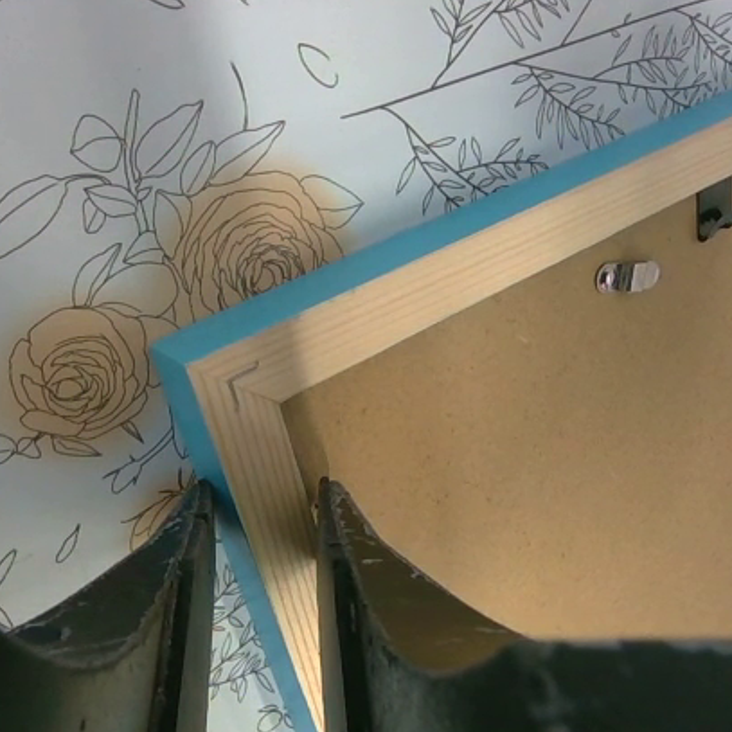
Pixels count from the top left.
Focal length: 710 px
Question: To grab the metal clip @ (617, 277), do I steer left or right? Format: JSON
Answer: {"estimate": "right"}

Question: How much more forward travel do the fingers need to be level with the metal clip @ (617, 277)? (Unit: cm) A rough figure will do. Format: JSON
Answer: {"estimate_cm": 6}

